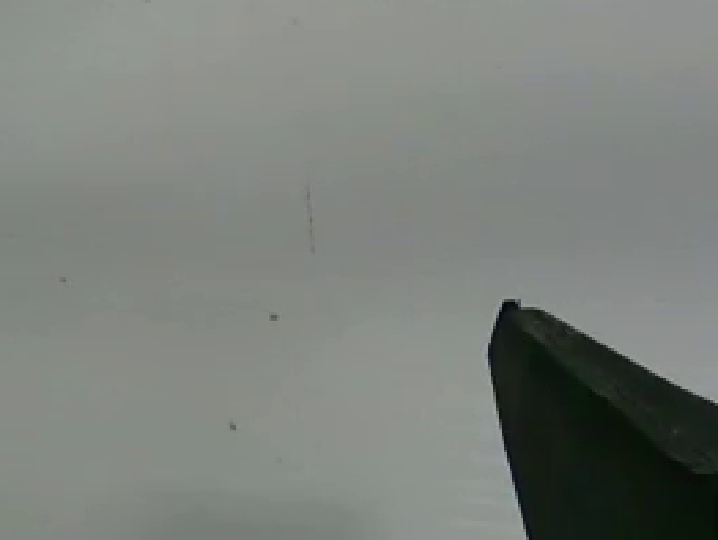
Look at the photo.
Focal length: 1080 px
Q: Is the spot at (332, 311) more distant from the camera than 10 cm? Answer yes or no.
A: yes
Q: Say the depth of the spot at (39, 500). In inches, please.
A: Looks like 8.5 in.
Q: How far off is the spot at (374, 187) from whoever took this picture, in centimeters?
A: Depth: 25.8 cm.
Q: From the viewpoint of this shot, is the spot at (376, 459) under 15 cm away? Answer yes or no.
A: no
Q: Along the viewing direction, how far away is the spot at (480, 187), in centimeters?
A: It's 26.0 cm away.
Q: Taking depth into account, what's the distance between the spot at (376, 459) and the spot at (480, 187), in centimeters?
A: Best guess: 7.2 cm.
